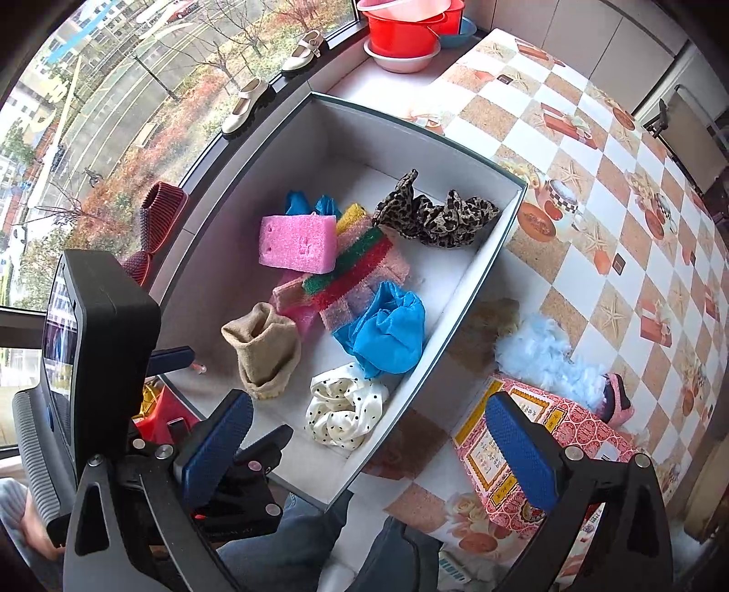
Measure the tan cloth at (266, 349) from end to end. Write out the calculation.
Physical size ~ 7.3 cm
Edges: (251, 311), (283, 390)
Size in the image = sqrt((283 - 251)**2 + (390 - 311)**2) = 85 px
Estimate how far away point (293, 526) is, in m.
0.316
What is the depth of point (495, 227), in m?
0.215
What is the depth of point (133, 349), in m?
0.064
